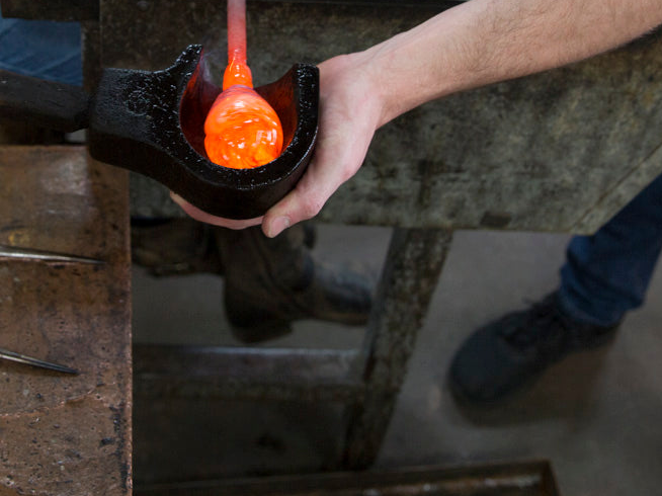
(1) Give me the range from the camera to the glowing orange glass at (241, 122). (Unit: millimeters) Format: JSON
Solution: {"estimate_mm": 846}
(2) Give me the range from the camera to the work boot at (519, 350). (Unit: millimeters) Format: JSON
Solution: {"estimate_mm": 1453}
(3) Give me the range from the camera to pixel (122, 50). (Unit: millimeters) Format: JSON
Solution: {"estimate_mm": 983}
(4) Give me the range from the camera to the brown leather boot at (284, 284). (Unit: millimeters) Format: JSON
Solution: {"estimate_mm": 1325}
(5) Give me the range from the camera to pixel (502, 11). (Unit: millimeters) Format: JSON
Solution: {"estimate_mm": 884}
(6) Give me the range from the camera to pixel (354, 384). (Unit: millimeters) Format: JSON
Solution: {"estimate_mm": 1276}
